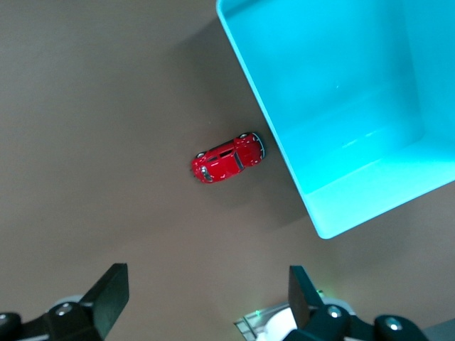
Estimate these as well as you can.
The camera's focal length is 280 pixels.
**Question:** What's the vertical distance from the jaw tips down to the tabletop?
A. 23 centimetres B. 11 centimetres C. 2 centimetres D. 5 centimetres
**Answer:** A

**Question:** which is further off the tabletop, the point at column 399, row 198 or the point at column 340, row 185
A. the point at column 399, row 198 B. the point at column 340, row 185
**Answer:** A

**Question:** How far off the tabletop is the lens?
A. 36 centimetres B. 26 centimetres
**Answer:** A

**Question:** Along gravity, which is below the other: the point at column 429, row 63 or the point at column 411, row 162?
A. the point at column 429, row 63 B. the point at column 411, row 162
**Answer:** A

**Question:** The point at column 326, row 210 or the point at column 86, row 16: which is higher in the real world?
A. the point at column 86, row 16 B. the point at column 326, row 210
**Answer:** B

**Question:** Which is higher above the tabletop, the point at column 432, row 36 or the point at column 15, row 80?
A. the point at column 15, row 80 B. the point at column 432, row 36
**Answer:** B

